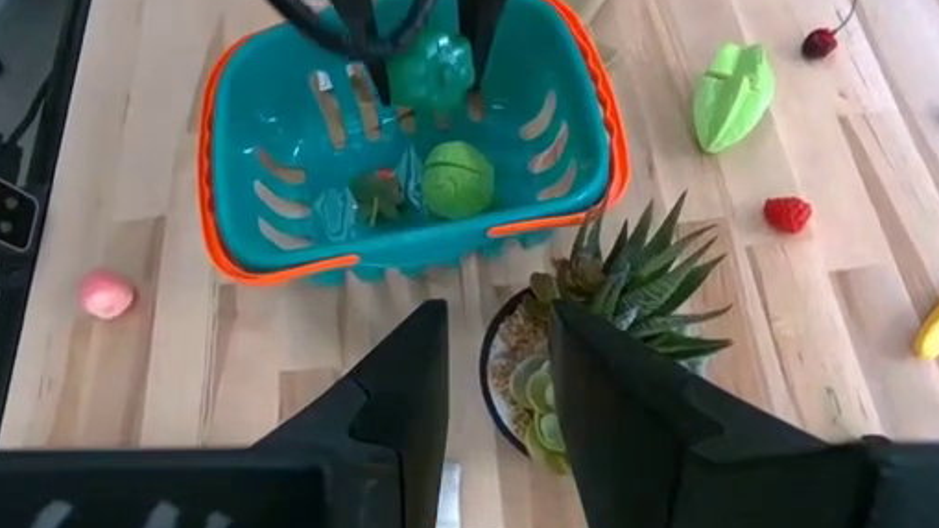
Which direction, right or left in the image, do you nudge the green ball at (460, 172) to move it farther from the pink ball at (107, 292)?
Right.

Leave the rightmost of the two items and take the other. Which one gets taken, the green ball at (460, 172) or the pink ball at (107, 292)?
The pink ball.

